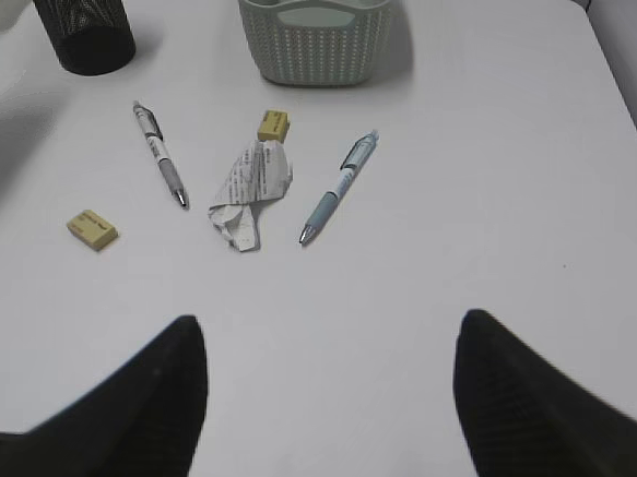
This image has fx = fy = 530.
If the eraser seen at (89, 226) gets towed away from the middle of the image, which side goes last, right or left?
Right
Suppose a robot drags the eraser a little to the left. Relative to the image, is that toward the centre or away from the centre?
Away from the centre
